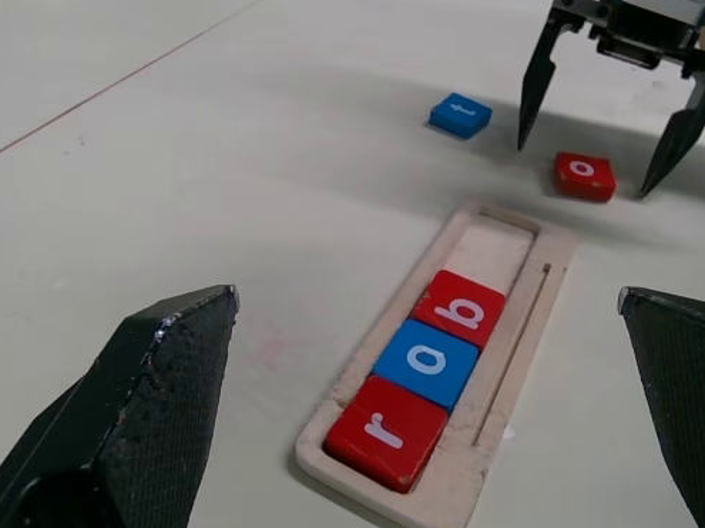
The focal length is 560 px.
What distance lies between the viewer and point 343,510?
0.559 feet

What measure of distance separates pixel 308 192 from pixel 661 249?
182 mm

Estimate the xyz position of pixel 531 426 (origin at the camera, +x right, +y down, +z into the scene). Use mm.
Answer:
(64, 58, 195)

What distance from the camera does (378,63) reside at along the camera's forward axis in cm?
41.8

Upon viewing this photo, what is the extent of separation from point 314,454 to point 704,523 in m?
0.123

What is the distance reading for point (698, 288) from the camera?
25.6 cm

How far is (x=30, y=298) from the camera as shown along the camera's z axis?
0.739 feet

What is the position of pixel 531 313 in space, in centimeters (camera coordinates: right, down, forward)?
(7.5, 2.1, 23.2)

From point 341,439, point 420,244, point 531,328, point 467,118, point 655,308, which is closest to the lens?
point 655,308

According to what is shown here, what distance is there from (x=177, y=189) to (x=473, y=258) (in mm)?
150

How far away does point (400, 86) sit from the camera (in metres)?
0.392

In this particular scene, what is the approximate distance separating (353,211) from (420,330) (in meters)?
0.088

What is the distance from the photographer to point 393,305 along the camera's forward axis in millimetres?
231

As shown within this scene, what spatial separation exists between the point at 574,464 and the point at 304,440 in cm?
9.1

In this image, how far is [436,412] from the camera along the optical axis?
188 millimetres

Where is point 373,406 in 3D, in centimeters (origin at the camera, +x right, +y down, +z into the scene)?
(0.7, 4.8, 18.8)

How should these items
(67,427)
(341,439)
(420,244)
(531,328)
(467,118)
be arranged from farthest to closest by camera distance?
(467,118)
(420,244)
(531,328)
(341,439)
(67,427)

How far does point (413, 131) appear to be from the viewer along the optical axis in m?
0.347

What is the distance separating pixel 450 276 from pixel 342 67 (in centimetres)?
23.3

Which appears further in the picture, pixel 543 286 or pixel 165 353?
pixel 543 286

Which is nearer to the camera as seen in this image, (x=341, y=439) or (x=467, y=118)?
(x=341, y=439)

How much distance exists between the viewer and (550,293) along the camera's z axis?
0.794 feet

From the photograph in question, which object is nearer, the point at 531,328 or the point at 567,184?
the point at 531,328
